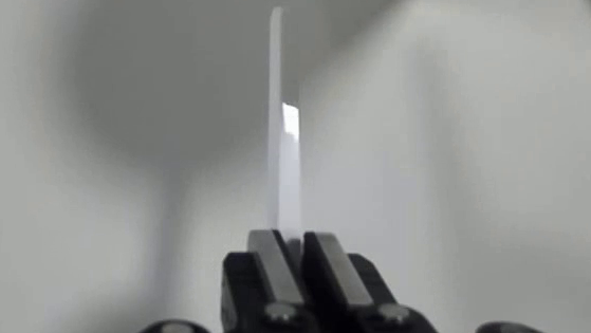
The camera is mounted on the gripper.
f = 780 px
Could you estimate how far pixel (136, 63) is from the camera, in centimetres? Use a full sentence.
The camera is separated from pixel (136, 63) by 22.6 cm.

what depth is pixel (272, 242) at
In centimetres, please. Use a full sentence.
Seen from the camera, pixel (272, 242) lies at a depth of 16.3 cm.

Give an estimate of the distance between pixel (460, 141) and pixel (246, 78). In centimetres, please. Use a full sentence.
Measured in 3D, the distance from pixel (460, 141) to pixel (246, 78) is 6.7 cm.

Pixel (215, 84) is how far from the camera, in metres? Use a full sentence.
In camera coordinates, pixel (215, 84) has a depth of 0.230 m.

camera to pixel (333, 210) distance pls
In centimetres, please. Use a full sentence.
The camera is separated from pixel (333, 210) by 24.0 cm.

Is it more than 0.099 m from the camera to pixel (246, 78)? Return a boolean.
True

